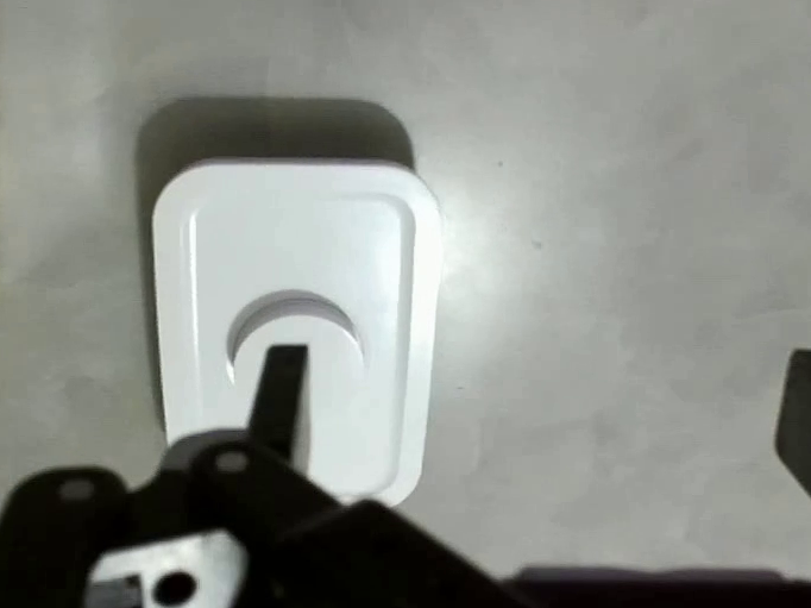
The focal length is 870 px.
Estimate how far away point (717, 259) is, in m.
0.37
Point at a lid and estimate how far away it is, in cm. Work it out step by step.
Location: (296, 243)
Endpoints: (157, 313), (433, 337)
Span in pixels = √((433 − 157)² + (337 − 313)²) = 277 px
True span ≈ 10.8 cm
Distance = focal length × true span ÷ span in pixels = 870 × 10.8 ÷ 277 = 33.9 cm
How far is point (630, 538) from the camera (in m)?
0.44
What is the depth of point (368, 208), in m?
0.33
